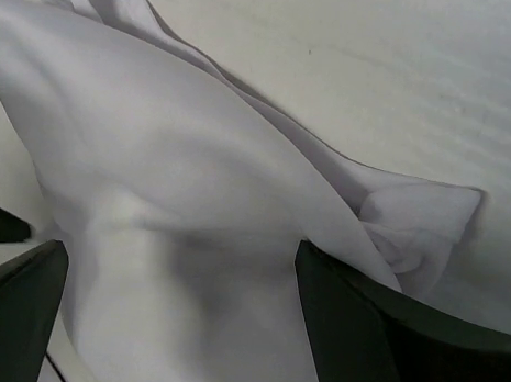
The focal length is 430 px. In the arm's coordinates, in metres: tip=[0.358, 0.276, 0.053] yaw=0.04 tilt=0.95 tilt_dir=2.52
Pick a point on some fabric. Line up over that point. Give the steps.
Fabric: pixel (185, 189)
Where the gripper would land: (221, 234)
Error right in the picture ≈ -0.010 m
Error up in the picture ≈ 0.016 m
Picture right, in the arm's axes = (cos(yaw), sin(yaw)) = (cos(0.04), sin(0.04)) = (0.999, 0.040)
Picture up, in the arm's axes = (-sin(yaw), cos(yaw)) = (-0.040, 0.999)
Move = error right × picture right + error up × picture up = -0.010 × (0.999, 0.040) + 0.016 × (-0.040, 0.999) = (-0.011, 0.016) m
New position = tip + move = (0.358, 0.276) + (-0.011, 0.016) = (0.347, 0.292) m
Length of the move = √((-0.011)² + 0.016²) = 0.019 m
Already lined up (within 0.02 m)? 0.019 < 0.02, so yes
